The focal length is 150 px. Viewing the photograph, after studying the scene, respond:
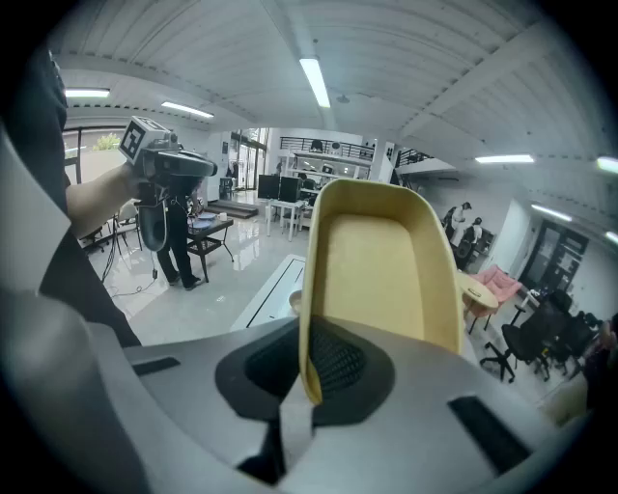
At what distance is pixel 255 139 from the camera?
5584 millimetres

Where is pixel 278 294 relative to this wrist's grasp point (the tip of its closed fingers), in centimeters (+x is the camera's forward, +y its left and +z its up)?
(50.1, 12.2, -16.6)

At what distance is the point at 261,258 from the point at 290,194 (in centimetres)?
133.9

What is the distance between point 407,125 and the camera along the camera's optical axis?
2.132 m

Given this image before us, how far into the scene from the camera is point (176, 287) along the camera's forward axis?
139.1cm

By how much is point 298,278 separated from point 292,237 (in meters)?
2.432

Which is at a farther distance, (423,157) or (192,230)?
(423,157)

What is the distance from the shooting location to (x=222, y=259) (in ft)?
6.844

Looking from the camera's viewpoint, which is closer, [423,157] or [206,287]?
[206,287]

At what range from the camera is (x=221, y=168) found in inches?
183.76

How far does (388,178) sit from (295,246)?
4.309 meters

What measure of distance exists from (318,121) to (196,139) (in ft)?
12.636

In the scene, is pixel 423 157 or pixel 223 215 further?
pixel 423 157

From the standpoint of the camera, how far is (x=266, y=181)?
2.645m

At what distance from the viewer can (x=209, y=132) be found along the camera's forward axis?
3.666m

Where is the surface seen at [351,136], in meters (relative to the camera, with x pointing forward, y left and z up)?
(6.739, -2.349, 5.940)

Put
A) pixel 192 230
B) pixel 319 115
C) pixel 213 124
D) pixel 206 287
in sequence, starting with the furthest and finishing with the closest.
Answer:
pixel 213 124 > pixel 319 115 > pixel 206 287 > pixel 192 230

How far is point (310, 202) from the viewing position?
3366mm

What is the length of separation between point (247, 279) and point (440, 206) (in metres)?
6.303

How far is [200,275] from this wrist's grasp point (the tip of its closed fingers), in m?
2.150

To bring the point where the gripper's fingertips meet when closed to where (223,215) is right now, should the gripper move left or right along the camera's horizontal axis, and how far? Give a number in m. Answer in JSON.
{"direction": "left", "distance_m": 1.067}

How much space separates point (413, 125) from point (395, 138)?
0.806 meters

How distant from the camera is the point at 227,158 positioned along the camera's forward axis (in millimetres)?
4807

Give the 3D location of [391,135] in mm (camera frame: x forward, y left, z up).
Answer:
(2652, -1949, 2554)

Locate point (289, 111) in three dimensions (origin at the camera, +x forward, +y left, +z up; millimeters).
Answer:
(2611, 432, 3037)

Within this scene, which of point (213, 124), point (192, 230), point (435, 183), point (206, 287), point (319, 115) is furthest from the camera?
point (435, 183)

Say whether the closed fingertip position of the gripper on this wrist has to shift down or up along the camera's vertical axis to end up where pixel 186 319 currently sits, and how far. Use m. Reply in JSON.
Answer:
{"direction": "down", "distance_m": 0.689}
